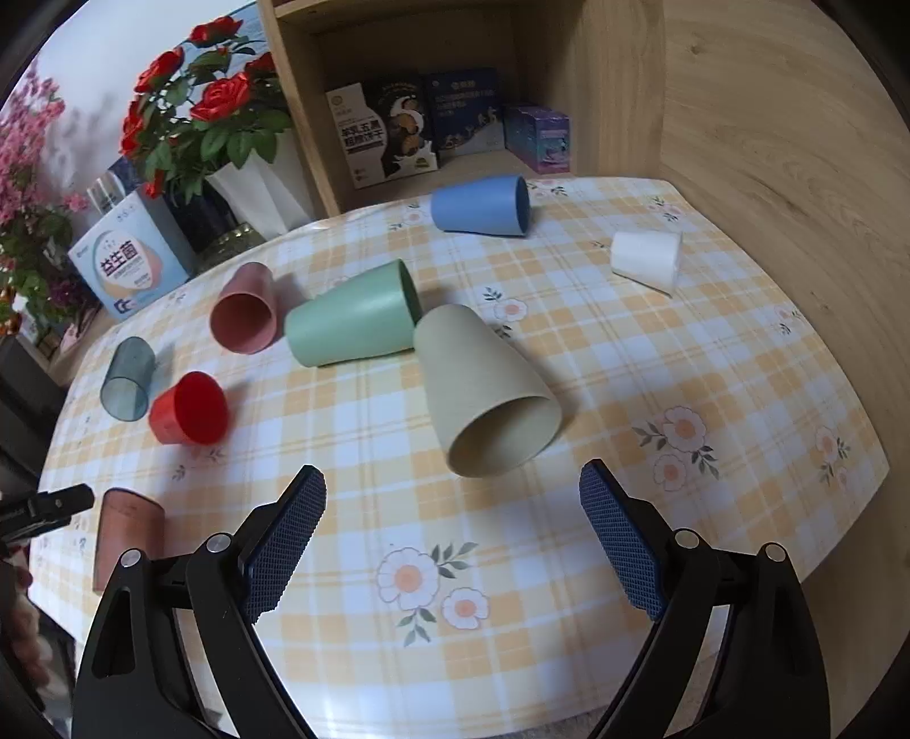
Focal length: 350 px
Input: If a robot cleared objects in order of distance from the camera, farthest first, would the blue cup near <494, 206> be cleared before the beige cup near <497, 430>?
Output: Yes
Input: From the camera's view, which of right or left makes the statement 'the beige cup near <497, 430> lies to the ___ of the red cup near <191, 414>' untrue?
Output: Left
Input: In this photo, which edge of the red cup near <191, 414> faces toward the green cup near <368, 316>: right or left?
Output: Right
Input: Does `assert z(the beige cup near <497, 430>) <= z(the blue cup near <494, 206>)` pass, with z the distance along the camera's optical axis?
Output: Yes
